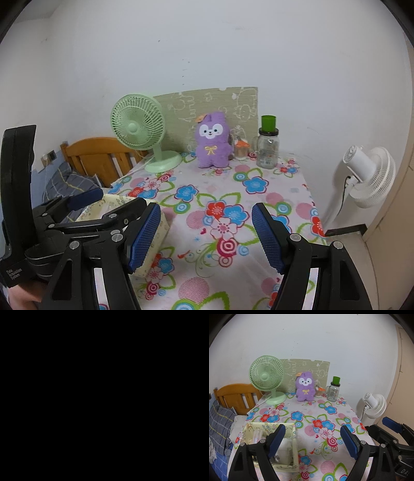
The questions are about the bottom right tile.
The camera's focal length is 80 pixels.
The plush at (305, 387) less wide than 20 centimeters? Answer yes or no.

Yes

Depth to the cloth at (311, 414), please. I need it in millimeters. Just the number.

457

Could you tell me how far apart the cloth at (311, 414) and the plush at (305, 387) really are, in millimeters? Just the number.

192

